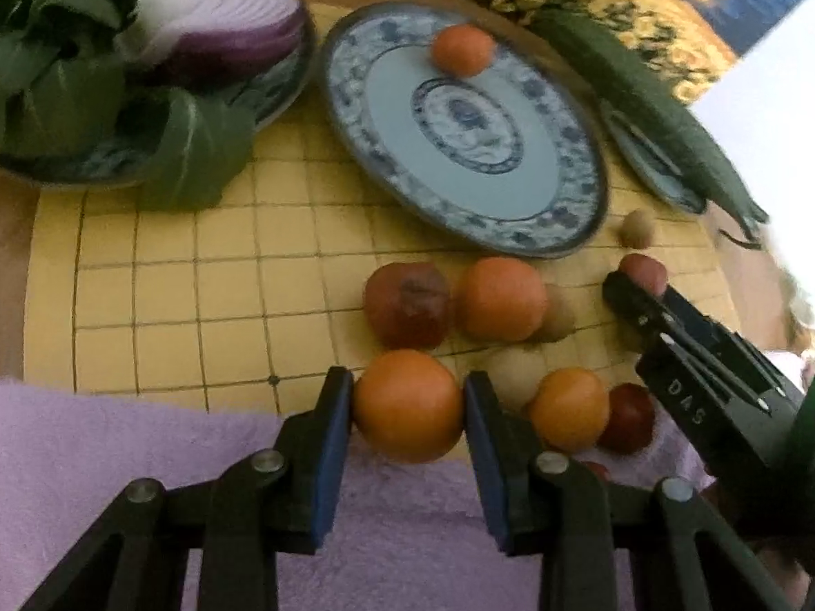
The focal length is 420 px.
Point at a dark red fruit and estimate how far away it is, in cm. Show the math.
Position in the image: (406, 304)
Endpoints: (362, 306), (453, 306)
Apparent span = 453 - 362 = 91 px
Real span: about 3.0 cm
Distance = focal length * real span / apparent span = 420 * 3.0 / 91 = 13.8 cm
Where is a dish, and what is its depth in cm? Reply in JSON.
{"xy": [277, 99], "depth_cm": 15.9}
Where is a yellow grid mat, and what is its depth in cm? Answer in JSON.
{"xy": [181, 285], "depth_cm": 13.5}
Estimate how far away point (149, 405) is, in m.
0.111
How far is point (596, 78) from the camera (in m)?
0.263
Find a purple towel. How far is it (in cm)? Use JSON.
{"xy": [77, 478], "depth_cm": 9.0}
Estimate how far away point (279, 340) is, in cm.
14.2
